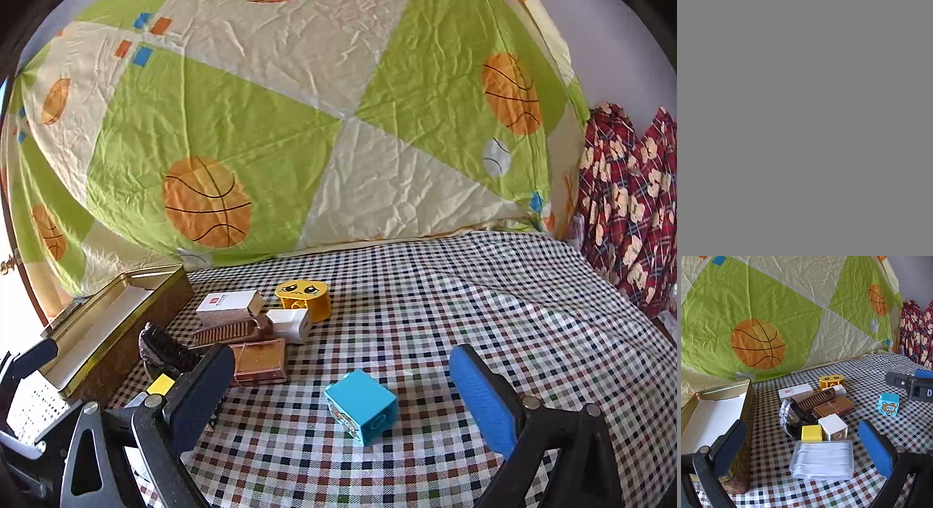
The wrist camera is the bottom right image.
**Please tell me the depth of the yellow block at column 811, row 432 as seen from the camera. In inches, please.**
7.4 in.

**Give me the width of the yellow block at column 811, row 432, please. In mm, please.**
29 mm.

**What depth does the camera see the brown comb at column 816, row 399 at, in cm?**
27.2 cm.

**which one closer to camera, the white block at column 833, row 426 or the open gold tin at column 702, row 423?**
The white block.

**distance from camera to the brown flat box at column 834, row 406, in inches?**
9.9 in.

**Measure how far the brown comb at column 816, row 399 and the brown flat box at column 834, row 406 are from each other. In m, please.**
0.041 m.

